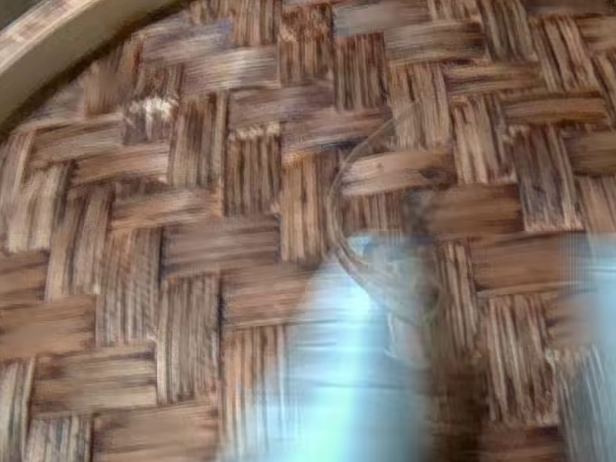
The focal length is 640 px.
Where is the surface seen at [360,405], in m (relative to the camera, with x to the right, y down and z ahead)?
(0.011, 0.035, 0.129)

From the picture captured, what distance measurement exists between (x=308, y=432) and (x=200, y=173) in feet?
0.223

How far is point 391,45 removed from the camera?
164 millimetres

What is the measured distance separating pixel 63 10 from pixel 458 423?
14.0cm

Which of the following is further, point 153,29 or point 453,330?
point 153,29

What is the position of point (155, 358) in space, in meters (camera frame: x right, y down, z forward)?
(-0.032, 0.028, 0.144)

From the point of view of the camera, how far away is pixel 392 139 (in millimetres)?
152

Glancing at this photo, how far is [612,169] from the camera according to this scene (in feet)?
0.452

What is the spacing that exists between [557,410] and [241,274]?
0.242 ft

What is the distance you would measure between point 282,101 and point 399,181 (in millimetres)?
38

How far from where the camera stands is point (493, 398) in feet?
0.403

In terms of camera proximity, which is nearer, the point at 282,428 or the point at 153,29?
the point at 282,428

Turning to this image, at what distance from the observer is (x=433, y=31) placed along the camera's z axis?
0.164m

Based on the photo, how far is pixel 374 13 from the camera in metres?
0.170

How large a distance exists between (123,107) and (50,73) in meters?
0.020

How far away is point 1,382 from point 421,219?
9.7cm

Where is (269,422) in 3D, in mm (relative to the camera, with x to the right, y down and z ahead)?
(-8, 39, 132)

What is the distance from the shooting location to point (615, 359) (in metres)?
0.121

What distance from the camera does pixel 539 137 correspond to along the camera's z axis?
0.145 metres

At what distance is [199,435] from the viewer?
0.443ft
